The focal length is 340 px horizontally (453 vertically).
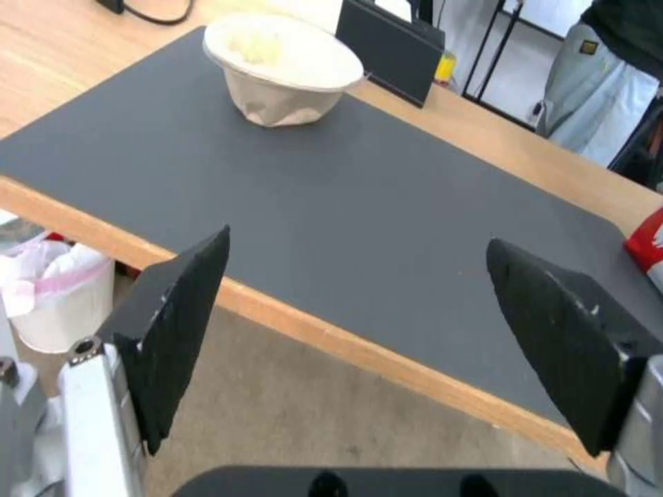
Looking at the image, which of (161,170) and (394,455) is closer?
(161,170)

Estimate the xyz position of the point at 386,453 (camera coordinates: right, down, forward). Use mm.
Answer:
(179, 473, 1047)

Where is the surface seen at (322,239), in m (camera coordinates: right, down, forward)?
(-0.007, -0.008, 0.332)

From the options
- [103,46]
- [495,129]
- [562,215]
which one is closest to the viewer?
[103,46]

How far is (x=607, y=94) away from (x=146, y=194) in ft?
4.604

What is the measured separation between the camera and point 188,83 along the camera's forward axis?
428mm

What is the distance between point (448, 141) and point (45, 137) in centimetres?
54.5

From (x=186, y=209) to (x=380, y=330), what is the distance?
0.617ft

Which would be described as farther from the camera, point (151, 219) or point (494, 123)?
point (494, 123)

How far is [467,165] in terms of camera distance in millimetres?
545

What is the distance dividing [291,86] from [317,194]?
90 millimetres

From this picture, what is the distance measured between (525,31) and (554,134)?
5.247 ft

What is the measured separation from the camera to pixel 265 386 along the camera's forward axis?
3.487 ft

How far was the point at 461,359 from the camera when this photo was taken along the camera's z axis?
295mm

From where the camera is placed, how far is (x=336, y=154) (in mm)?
437

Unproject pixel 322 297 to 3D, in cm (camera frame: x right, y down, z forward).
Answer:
(-0.6, 3.0, 29.0)

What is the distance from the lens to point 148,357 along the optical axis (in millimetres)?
80

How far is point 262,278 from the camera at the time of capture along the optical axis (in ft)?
0.925

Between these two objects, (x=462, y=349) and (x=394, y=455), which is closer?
(x=462, y=349)

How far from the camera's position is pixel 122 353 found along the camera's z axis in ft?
0.254

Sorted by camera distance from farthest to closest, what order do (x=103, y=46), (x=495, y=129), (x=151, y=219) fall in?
(x=495, y=129), (x=103, y=46), (x=151, y=219)

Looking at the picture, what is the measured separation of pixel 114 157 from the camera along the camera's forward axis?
1.015 ft

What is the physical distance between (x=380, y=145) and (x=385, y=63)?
204 millimetres
